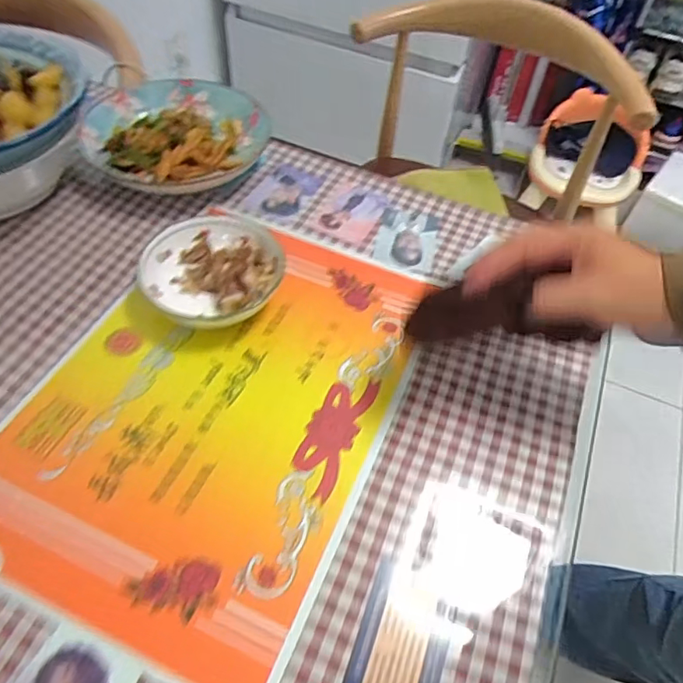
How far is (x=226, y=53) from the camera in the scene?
5.565 ft

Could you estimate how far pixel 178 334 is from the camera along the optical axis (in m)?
0.448

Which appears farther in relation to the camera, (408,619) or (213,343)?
(213,343)

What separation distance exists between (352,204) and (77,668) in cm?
45.8

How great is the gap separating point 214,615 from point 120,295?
0.914ft

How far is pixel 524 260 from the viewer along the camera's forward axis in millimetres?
363

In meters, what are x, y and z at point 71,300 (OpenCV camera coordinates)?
(-0.237, -0.036, 0.465)

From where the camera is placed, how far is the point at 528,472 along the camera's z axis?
1.316 ft

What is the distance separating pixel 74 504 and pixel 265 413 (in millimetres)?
146

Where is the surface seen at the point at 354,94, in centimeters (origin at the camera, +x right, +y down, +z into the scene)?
(4.2, -81.2, 173.8)

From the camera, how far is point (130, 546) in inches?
13.73

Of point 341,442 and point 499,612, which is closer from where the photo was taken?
point 499,612

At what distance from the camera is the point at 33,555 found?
341 millimetres

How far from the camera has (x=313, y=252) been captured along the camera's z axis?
527mm

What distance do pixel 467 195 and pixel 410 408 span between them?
0.764 meters

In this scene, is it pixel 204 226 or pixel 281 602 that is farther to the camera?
pixel 204 226

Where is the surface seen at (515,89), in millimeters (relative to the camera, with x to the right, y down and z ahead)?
(569, -826, 1729)

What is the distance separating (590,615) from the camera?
79.2cm

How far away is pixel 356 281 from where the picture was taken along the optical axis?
1.648 ft

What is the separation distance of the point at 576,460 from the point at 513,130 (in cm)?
165.7

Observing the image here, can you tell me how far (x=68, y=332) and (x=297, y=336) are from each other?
0.194 meters

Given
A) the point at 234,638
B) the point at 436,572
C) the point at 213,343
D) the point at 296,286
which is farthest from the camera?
the point at 296,286

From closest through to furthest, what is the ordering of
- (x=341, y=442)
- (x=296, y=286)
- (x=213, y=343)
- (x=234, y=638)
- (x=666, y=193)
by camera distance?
(x=234, y=638), (x=341, y=442), (x=213, y=343), (x=296, y=286), (x=666, y=193)
